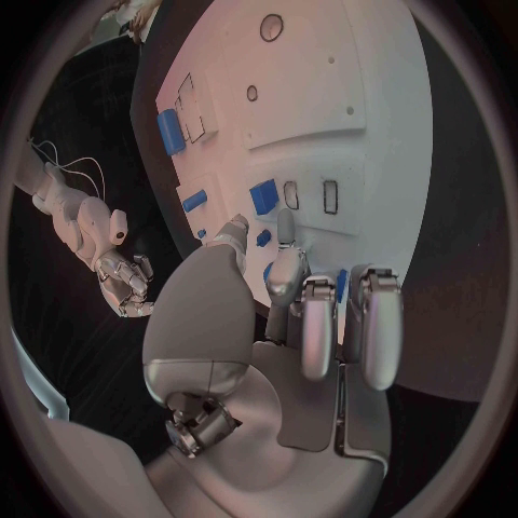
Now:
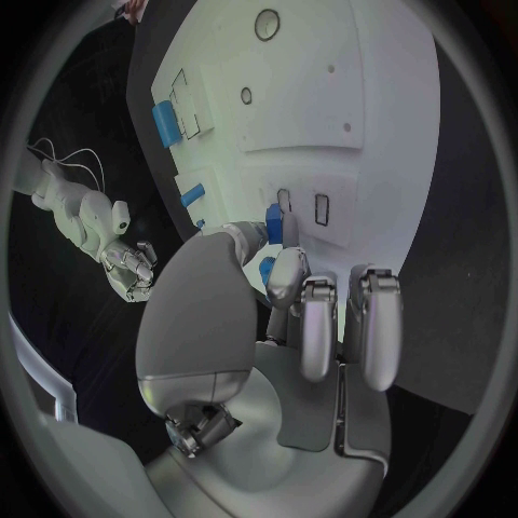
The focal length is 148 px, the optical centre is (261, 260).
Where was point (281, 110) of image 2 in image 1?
[286, 103]
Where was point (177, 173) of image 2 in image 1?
[179, 183]
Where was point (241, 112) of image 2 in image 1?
[246, 110]
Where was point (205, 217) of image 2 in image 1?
[206, 226]
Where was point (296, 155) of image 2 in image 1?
[301, 147]
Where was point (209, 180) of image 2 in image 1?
[212, 186]
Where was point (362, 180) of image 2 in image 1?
[367, 162]
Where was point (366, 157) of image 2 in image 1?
[369, 138]
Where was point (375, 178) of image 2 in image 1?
[379, 158]
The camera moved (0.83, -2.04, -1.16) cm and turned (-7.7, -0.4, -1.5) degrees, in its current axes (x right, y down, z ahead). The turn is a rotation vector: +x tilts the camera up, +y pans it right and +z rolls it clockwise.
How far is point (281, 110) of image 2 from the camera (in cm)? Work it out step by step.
Match in image 1: (286, 103)
Lens distortion: too large to triangulate
Estimated depth ≈ 8.7 cm
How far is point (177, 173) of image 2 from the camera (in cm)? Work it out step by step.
Match in image 1: (179, 183)
Lens distortion: too large to triangulate
Estimated depth ≈ 26.3 cm
